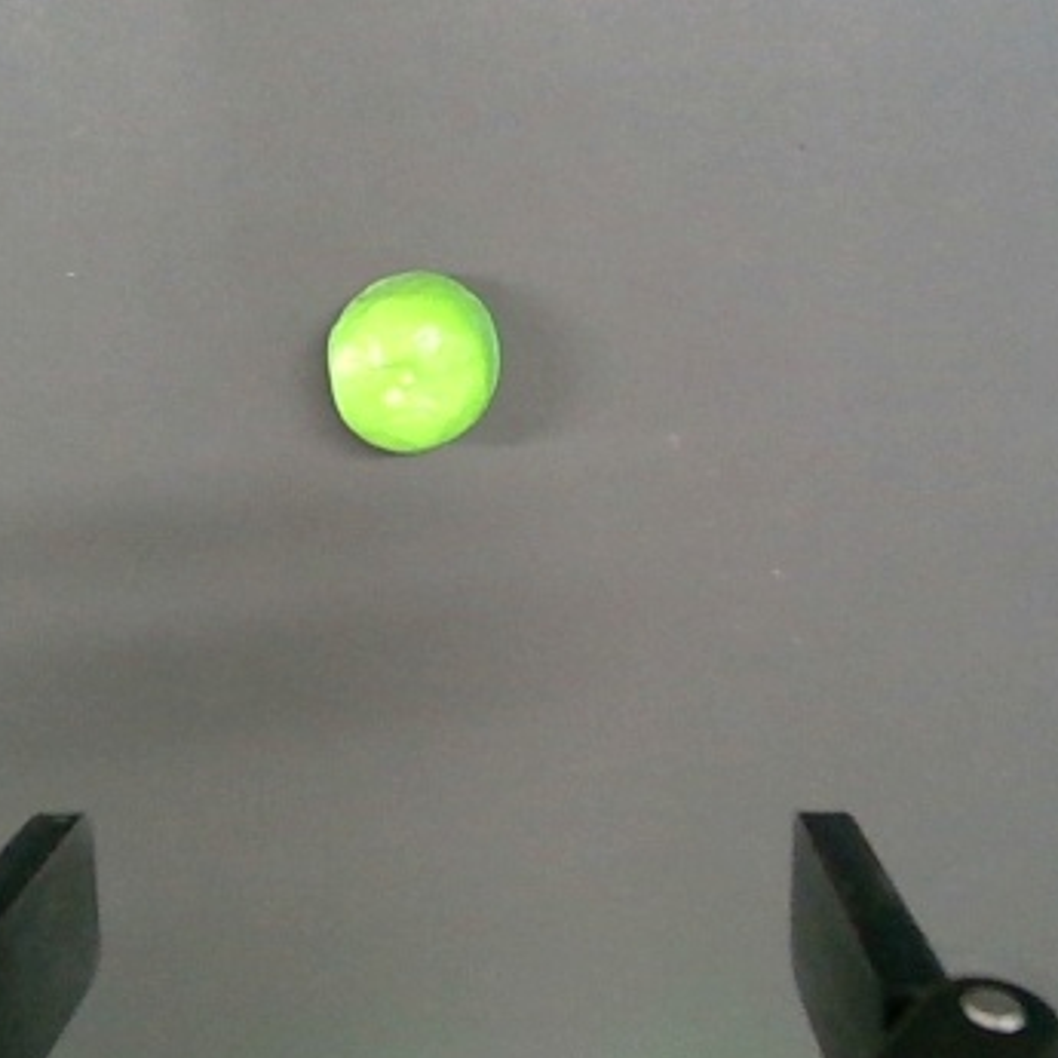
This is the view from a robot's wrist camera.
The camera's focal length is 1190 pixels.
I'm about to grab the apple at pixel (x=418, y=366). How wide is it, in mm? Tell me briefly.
To fit around the apple at pixel (x=418, y=366), the fingers should spread 78 millimetres.
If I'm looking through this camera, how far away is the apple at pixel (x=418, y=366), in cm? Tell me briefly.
The z-distance from the camera to the apple at pixel (x=418, y=366) is 49.0 centimetres.
